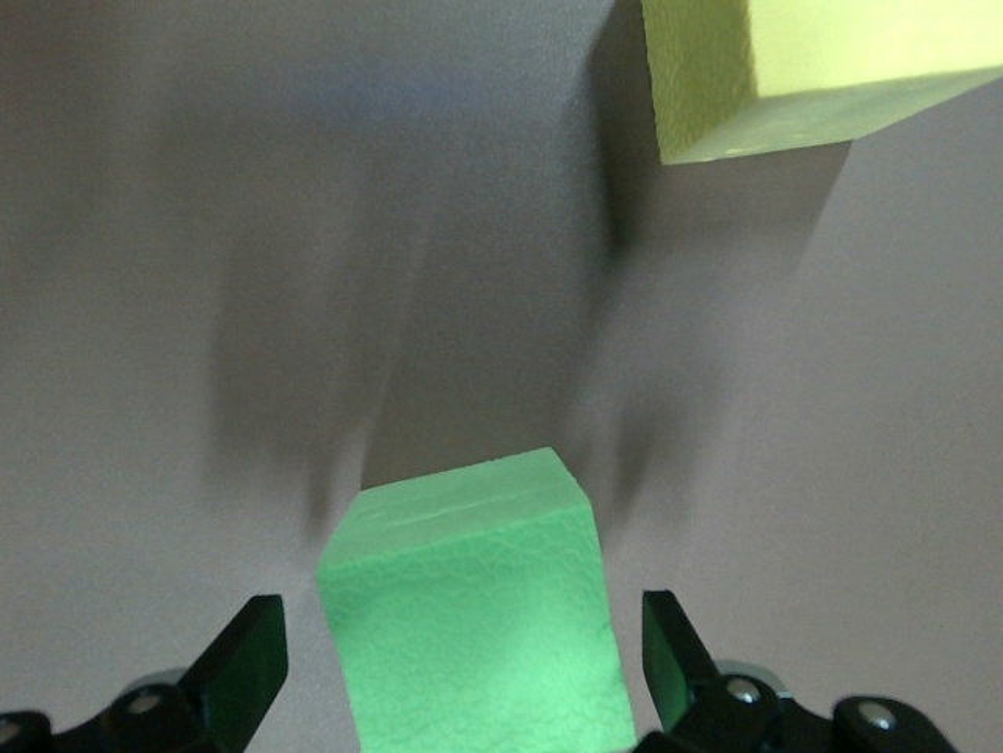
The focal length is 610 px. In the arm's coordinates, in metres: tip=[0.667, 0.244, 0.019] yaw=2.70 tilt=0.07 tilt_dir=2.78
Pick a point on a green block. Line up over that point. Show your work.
Green block: at (461, 581)
Going straight down, the gripper lands at: (465, 600)
Error right in the picture ≈ -0.001 m
Error up in the picture ≈ 0.021 m
Picture right, in the arm's axes = (cos(yaw), sin(yaw)) = (cos(2.70), sin(2.70)) = (-0.904, 0.427)
Picture up, in the arm's axes = (-sin(yaw), cos(yaw)) = (-0.427, -0.904)
Move = error right · picture right + error up · picture up = -0.001 · (-0.904, 0.427) + 0.021 · (-0.427, -0.904) = (-0.008, -0.019) m
Goal = tip + move = (0.667, 0.244) + (-0.008, -0.019) = (0.659, 0.225) m
Length of the move = √((-0.008)² + (-0.019)²) = 0.021 m
Lined up before the move (within 0.02 m)? 0.021 ≥ 0.02, so no
